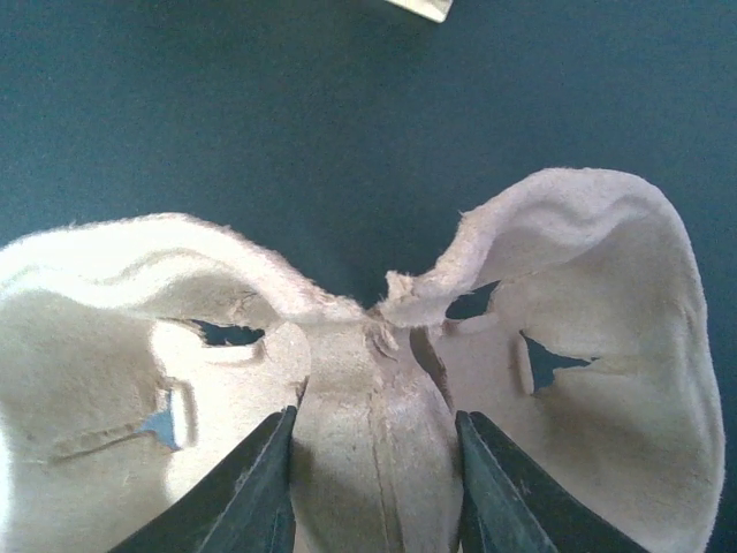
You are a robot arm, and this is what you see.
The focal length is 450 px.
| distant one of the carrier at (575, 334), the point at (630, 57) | The point at (630, 57). |
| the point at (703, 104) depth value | 8 inches. |
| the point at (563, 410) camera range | 6 inches. |
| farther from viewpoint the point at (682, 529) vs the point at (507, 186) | The point at (507, 186). |
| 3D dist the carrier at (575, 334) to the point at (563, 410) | 1 inch. |
